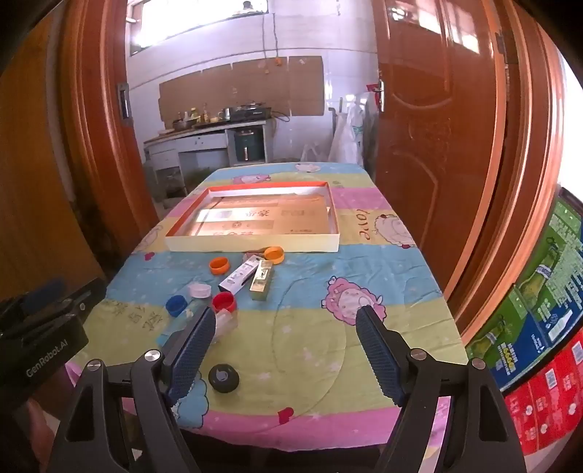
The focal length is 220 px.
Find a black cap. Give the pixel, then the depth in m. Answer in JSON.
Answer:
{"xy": [222, 377], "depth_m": 0.184}

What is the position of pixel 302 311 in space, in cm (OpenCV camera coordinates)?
(1.8, 7.4, 26.1)

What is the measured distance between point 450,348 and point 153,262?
1.529 ft

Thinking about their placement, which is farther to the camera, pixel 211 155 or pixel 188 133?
pixel 211 155

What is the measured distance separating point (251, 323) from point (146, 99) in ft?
9.454

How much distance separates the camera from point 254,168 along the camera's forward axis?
75.1cm

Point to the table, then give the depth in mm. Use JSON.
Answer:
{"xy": [401, 277], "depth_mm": 294}

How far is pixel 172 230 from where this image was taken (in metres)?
0.379

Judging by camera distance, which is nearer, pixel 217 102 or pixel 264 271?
pixel 264 271

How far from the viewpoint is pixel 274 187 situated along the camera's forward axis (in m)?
0.522

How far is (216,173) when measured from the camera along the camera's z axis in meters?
0.749

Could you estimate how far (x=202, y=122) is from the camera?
1814 millimetres

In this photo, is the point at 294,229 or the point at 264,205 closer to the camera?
the point at 294,229

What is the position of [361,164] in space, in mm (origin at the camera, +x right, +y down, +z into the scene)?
(550, -635, 1537)

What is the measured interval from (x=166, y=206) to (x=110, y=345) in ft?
7.361

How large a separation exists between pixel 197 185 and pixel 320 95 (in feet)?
4.940

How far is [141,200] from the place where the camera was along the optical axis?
1.350ft

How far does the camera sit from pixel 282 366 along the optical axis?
205 mm

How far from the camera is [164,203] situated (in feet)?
6.883
